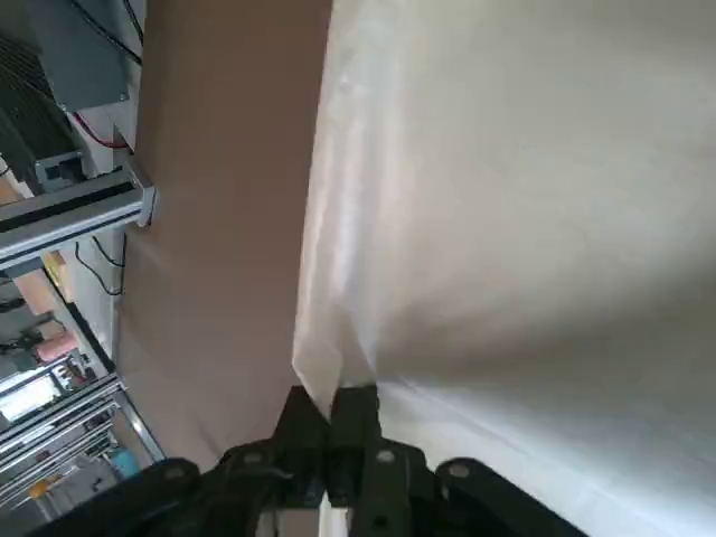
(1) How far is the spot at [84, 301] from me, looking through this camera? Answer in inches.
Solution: approximately 42.6 inches
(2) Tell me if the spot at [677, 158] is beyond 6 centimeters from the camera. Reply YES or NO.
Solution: YES
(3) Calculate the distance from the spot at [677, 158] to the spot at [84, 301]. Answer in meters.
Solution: approximately 1.251 meters
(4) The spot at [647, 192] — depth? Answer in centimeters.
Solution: approximately 11.5 centimeters
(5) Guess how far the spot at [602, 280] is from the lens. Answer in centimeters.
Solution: approximately 13.0 centimeters
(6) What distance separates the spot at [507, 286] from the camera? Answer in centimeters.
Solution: approximately 14.8 centimeters
